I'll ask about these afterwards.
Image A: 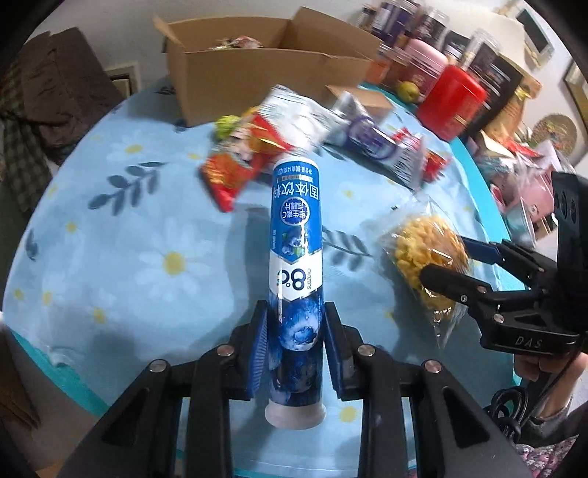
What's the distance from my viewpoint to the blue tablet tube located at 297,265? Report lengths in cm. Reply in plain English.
Roughly 10.6 centimetres from the viewpoint.

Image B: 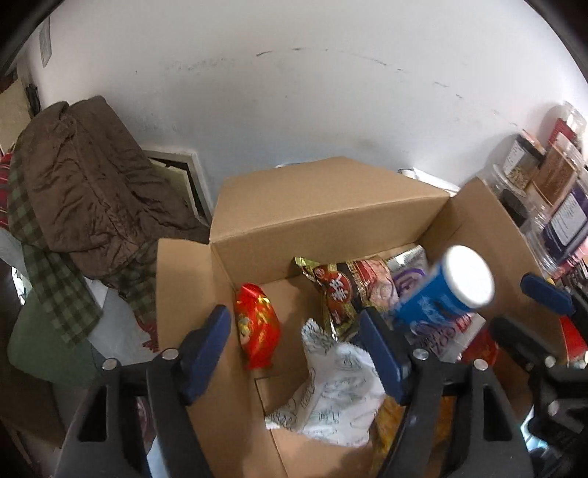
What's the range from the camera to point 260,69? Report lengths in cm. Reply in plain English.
The depth is 32.0 centimetres.

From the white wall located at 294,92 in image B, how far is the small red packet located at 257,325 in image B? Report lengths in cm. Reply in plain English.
Just about 38.8 centimetres.

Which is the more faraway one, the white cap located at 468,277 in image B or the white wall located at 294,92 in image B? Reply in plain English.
That would be the white wall.

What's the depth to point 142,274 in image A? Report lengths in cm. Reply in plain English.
Its depth is about 12.1 centimetres.

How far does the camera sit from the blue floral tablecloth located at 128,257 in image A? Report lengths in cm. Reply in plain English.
Its depth is about 12.2 centimetres.

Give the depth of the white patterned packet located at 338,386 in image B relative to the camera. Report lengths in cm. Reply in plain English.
11.8 centimetres.

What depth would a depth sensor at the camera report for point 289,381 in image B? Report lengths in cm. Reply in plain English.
Close to 17.0 centimetres.

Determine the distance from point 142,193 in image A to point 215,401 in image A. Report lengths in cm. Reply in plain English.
Somewhere around 15.4 centimetres.

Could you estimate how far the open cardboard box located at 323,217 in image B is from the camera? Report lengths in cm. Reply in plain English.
Approximately 16.4 centimetres.

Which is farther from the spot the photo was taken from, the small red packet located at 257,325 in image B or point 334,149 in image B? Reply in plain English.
I'd go with point 334,149 in image B.

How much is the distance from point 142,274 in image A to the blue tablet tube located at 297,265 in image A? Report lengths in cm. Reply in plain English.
Roughly 10.0 centimetres.

